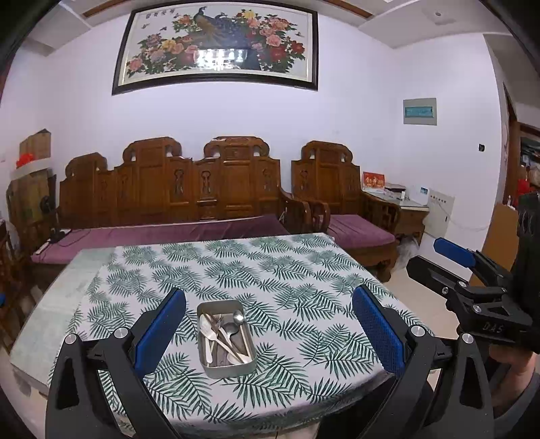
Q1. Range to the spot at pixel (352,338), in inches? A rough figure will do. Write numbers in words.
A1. Nineteen inches

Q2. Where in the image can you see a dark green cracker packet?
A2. Not found

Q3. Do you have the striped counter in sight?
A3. No

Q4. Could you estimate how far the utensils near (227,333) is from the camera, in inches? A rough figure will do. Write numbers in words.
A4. Nineteen inches

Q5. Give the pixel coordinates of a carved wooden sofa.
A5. (203,182)

